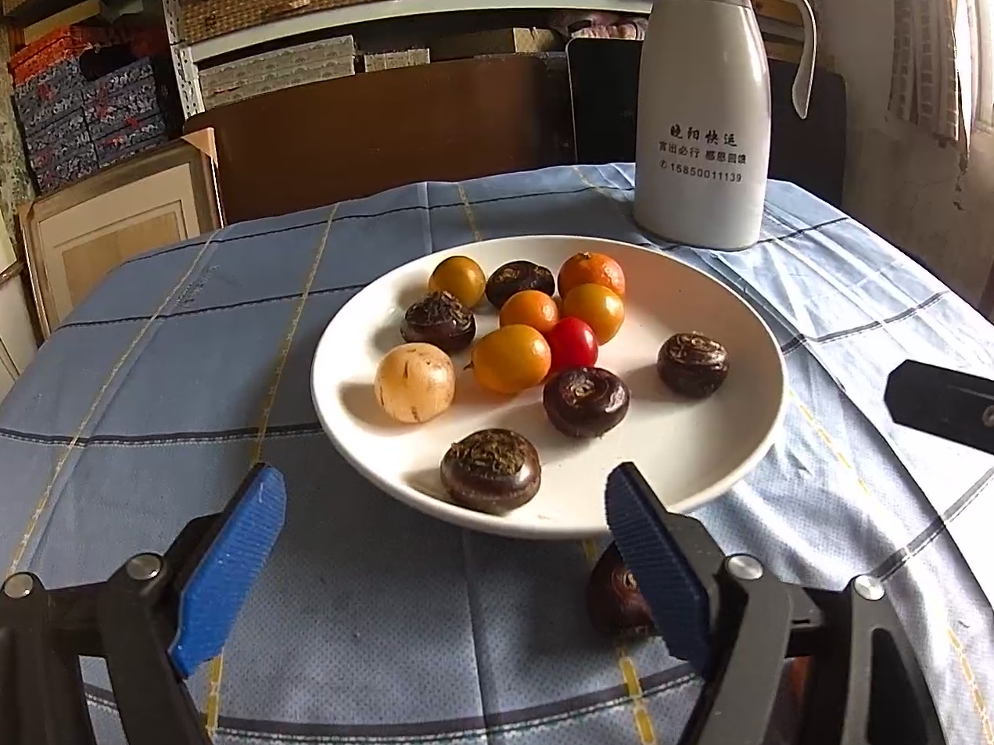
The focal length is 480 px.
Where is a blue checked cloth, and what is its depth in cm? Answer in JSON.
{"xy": [421, 682], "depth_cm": 14.2}
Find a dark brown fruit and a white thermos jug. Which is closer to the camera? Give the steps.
Dark brown fruit: at (491, 470), depth ≈ 18.0 cm
White thermos jug: at (705, 96), depth ≈ 32.9 cm
Depths: 18.0 < 32.9
Closer to the camera: dark brown fruit
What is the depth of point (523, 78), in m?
1.034
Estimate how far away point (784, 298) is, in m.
0.313
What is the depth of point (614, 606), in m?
0.142
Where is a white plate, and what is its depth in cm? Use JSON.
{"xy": [691, 449], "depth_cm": 20.6}
